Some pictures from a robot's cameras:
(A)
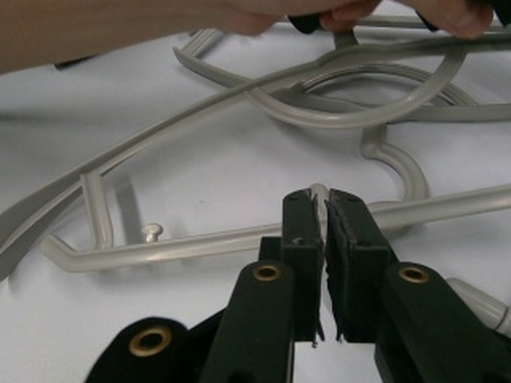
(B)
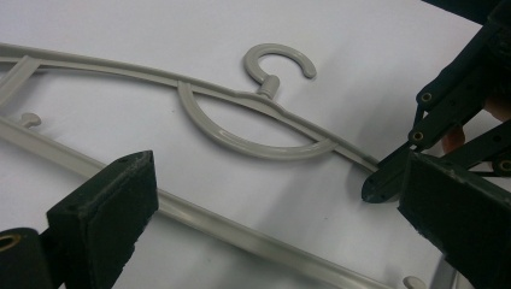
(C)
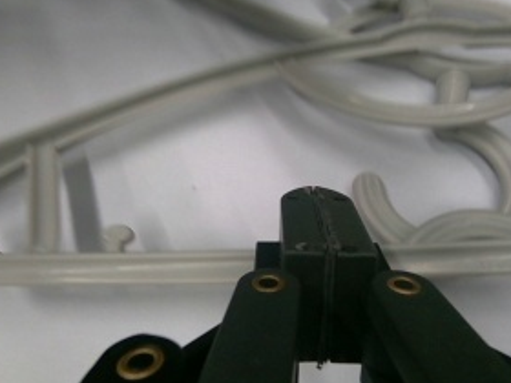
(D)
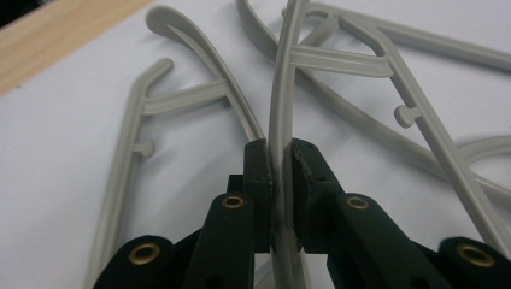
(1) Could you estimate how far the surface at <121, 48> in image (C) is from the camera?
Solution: 20.8 centimetres.
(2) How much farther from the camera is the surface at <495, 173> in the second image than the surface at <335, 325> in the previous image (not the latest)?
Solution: 4.6 centimetres.
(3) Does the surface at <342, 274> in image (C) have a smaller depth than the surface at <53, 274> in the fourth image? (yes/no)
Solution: Yes.
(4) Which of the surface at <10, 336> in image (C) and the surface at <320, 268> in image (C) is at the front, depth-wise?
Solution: The surface at <320, 268> in image (C).
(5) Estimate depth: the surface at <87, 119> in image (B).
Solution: 17.2 centimetres.
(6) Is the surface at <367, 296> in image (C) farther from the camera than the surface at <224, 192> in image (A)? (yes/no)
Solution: No.
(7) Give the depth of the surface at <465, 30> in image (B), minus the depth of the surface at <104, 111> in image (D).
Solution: 16.9 centimetres.
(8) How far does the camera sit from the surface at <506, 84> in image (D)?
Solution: 16.0 centimetres.
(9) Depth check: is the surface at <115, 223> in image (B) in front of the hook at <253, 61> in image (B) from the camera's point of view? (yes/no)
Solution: Yes.
